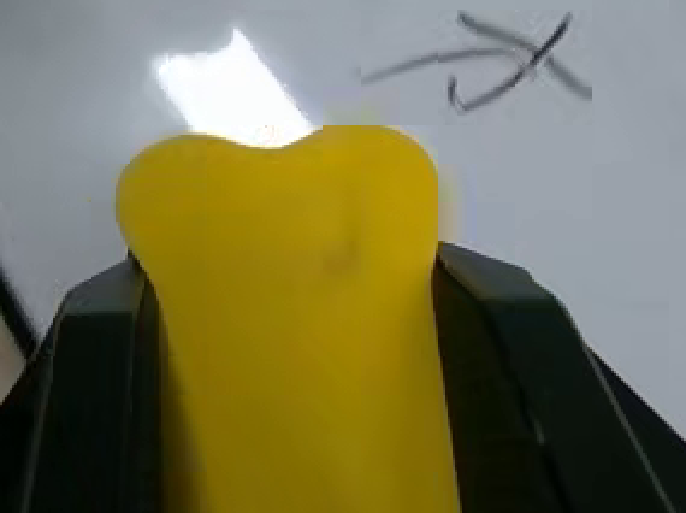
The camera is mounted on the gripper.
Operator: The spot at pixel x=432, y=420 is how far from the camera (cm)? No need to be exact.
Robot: ~9 centimetres
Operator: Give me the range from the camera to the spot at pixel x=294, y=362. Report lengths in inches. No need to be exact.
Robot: ~4 inches
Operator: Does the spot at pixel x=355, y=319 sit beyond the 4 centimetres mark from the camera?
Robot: Yes
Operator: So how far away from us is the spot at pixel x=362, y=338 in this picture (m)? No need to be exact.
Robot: ~0.09 metres
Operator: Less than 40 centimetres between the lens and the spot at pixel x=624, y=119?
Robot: Yes
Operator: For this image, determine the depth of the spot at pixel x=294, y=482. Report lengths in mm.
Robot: ~86 millimetres
